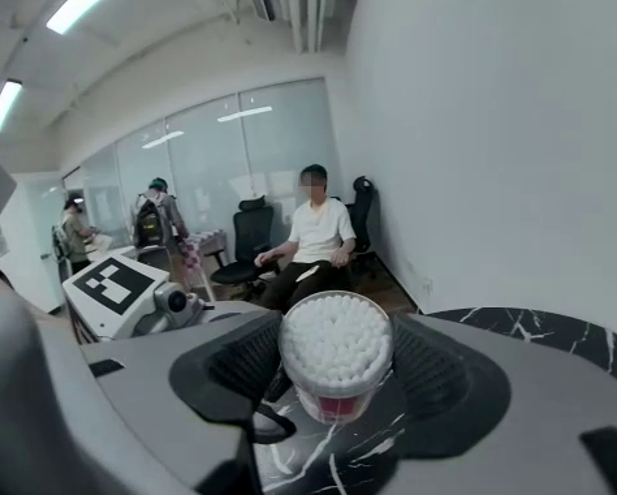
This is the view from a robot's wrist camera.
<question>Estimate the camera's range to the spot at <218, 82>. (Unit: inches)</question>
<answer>79.1 inches</answer>
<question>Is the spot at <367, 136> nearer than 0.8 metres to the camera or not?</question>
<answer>nope</answer>
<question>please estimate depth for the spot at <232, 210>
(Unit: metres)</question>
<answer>2.612 metres</answer>
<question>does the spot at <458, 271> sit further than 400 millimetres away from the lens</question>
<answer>yep</answer>
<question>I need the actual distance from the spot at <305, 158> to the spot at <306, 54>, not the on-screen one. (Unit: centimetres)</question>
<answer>145.3 centimetres</answer>
